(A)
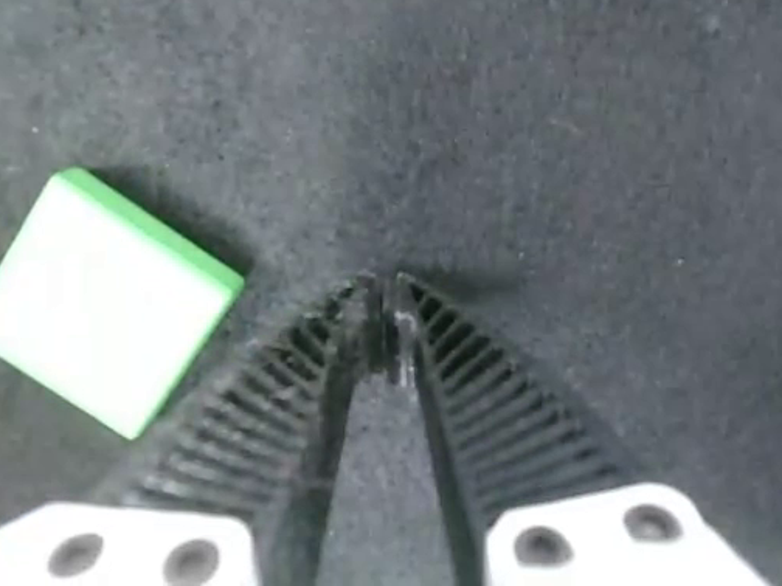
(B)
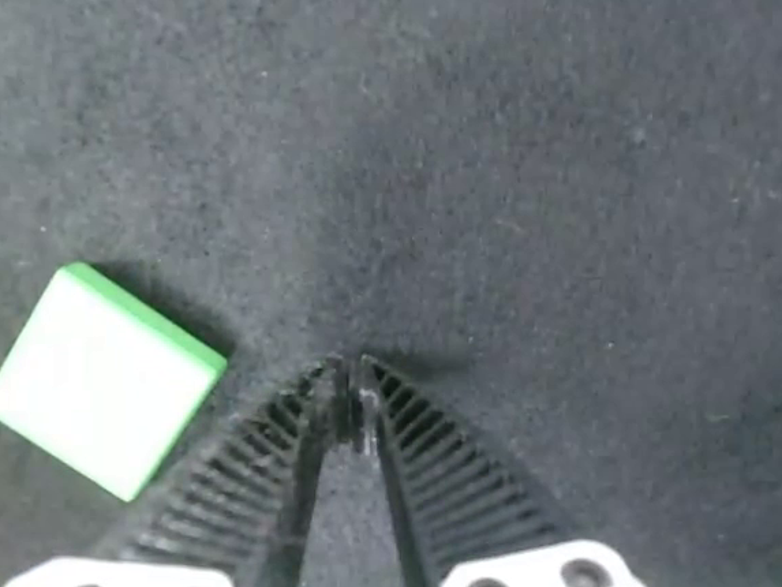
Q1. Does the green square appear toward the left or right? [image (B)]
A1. Left.

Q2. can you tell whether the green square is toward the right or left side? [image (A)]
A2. Left.

